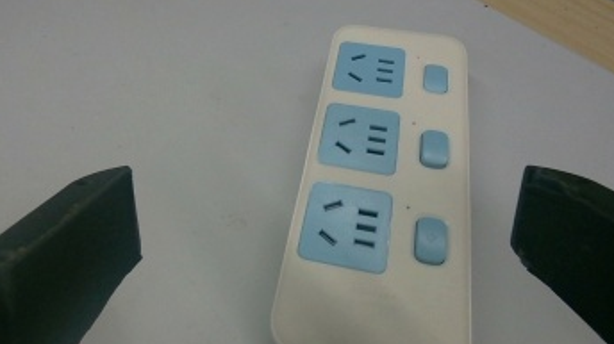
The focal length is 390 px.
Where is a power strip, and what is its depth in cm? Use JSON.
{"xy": [370, 307], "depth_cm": 13.8}
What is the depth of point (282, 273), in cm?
14.5
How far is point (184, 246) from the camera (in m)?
0.182
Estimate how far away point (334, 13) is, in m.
0.263
